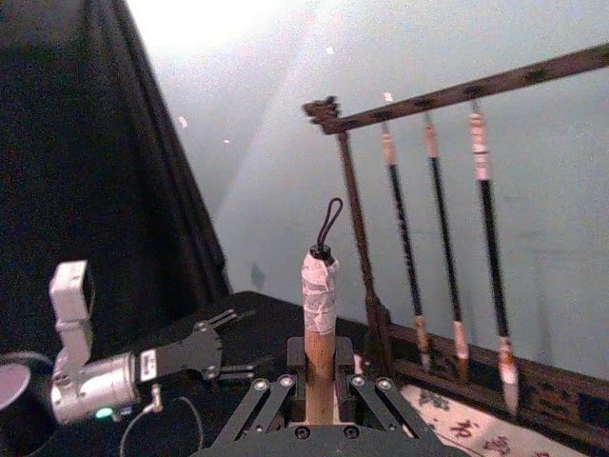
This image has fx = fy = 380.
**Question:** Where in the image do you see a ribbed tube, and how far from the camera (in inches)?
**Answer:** I can't spot any ribbed tube.

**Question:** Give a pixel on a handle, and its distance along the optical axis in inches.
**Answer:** x=321, y=325, 5.5in

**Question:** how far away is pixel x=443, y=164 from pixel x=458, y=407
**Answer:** Approximately 11.2in.

